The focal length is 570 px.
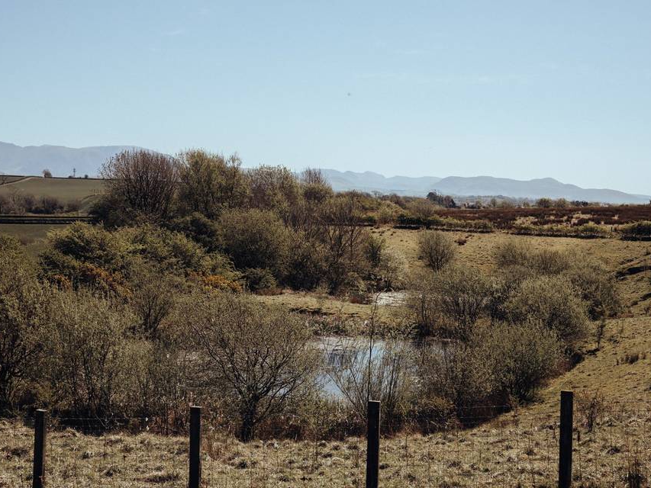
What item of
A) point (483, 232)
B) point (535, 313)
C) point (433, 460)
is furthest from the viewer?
point (483, 232)

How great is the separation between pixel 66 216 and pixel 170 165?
17.2m

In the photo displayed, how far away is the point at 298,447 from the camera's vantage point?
48.6 feet

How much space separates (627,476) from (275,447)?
8355mm

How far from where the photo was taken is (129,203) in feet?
178

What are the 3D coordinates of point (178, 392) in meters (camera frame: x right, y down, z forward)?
(-5.14, 5.18, 19.87)

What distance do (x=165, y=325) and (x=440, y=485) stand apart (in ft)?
64.4

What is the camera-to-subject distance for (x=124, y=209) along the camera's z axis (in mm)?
53157

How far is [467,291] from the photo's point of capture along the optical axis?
112 feet

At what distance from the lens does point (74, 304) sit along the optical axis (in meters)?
20.1

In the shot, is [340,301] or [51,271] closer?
[51,271]

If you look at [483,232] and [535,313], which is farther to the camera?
[483,232]

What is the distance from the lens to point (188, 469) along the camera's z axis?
38.5ft

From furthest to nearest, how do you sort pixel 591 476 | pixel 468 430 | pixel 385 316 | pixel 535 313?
pixel 385 316
pixel 535 313
pixel 468 430
pixel 591 476

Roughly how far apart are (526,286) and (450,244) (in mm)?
28491

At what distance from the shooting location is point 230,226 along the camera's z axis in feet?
169

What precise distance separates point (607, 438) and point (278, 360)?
1053 centimetres

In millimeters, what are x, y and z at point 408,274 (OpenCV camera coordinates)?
(8121, 2944, 55866)

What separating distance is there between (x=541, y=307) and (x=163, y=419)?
2100 centimetres

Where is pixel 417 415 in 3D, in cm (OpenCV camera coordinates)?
(351, 652, 2177)

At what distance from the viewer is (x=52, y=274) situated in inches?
1224

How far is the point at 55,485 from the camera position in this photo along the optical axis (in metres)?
10.4

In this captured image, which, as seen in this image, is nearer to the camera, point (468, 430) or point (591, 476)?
point (591, 476)
